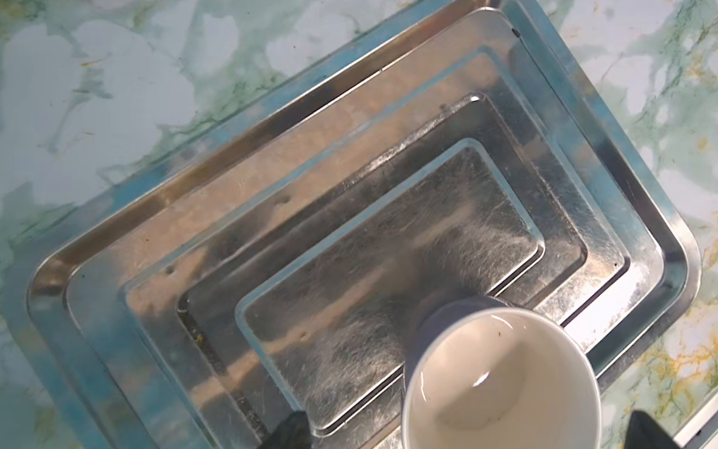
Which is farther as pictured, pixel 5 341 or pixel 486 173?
pixel 5 341

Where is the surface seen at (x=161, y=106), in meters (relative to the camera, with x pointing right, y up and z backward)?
(-0.112, 0.067, -0.279)

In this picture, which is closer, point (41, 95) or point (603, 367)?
point (603, 367)

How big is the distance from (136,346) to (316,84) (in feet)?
0.563

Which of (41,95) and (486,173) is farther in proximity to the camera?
(41,95)

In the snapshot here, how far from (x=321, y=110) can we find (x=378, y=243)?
8.7 cm

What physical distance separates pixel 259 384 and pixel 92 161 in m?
0.154

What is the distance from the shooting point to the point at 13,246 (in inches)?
11.07

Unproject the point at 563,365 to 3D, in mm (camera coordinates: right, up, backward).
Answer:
(98, -64, -181)

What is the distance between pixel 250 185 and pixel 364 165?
68 millimetres

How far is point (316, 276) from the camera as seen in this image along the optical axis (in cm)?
26.4

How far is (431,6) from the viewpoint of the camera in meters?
0.257

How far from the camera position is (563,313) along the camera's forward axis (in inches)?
9.72

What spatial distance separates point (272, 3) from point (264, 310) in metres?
0.180

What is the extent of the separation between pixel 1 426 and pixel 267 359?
13.1cm

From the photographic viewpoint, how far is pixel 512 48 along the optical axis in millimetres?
260

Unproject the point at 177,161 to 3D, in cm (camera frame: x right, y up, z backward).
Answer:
(-9.9, 3.5, -26.9)

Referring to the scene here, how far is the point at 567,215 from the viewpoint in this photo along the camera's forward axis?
0.250m

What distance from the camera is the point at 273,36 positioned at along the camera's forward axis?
10.87 inches

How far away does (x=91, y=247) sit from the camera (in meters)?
0.272

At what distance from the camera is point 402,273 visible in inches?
10.18
